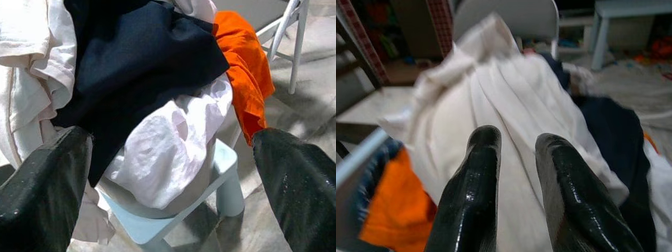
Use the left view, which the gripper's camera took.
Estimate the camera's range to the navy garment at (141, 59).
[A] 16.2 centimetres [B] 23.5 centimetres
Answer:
B
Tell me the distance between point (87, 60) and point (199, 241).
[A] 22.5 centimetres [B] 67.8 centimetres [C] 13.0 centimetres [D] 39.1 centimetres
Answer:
B
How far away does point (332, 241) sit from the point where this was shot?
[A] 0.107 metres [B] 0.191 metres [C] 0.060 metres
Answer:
C
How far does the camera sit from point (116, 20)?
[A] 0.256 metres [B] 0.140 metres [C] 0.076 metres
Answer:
A
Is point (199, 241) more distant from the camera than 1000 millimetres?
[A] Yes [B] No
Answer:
B
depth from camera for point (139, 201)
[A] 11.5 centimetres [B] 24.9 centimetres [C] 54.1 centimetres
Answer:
B
